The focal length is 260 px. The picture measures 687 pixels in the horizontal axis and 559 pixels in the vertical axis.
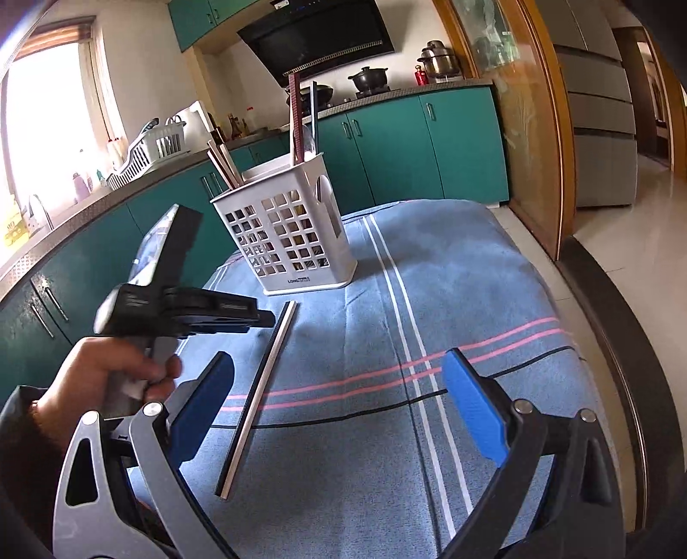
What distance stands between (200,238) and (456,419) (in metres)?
0.91

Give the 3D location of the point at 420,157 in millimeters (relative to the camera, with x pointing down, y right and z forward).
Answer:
(-679, 449, 1317)

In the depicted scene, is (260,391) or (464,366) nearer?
(464,366)

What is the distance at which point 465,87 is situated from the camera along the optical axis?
3.309ft

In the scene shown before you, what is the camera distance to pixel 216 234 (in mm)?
895

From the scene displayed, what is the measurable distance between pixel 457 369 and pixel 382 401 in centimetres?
10.6

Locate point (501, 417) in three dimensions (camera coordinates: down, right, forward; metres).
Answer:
(0.042, 0.049, 0.061)

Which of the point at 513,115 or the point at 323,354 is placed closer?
the point at 323,354

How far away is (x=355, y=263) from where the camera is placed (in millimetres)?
353

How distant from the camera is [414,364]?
0.660 ft

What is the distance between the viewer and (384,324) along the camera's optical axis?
253 millimetres

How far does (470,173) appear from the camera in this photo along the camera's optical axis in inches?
51.05

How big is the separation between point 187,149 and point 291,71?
119.2cm

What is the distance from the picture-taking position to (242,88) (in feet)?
5.36

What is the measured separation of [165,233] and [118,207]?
612 millimetres

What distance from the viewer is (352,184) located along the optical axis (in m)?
1.51

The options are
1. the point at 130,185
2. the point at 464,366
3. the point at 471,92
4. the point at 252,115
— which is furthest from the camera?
the point at 252,115

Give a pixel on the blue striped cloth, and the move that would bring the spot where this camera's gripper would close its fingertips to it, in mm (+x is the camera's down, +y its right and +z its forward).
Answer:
(472,280), offset (-35, 140, 127)
